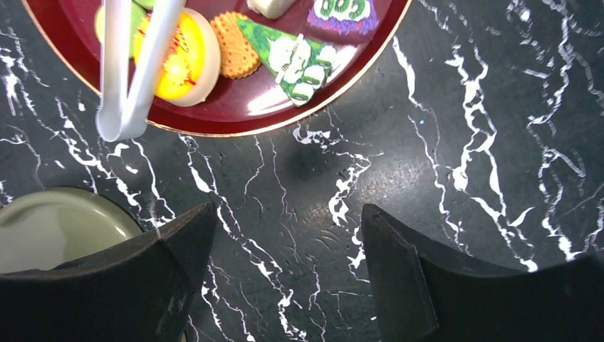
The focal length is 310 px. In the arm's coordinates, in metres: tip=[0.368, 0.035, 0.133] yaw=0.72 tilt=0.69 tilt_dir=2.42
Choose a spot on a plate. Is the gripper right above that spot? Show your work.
Plate: at (248, 107)
Where the gripper would land: (306, 168)
Error right in the picture ≈ -0.047 m
Error up in the picture ≈ 0.052 m
Picture right, in the arm's axes = (cos(yaw), sin(yaw)) = (cos(0.72), sin(0.72)) = (0.752, 0.659)
Picture up, in the arm's axes = (-sin(yaw), cos(yaw)) = (-0.659, 0.752)
Move = error right × picture right + error up × picture up = -0.047 × (0.752, 0.659) + 0.052 × (-0.659, 0.752) = (-0.070, 0.008) m
Target = tip + move = (0.368, 0.035) + (-0.070, 0.008) = (0.298, 0.043) m
Distance to move = √((-0.070)² + 0.008²) = 0.070 m
Lined up (within 0.02 m)? 0.070 ≥ 0.02, so no
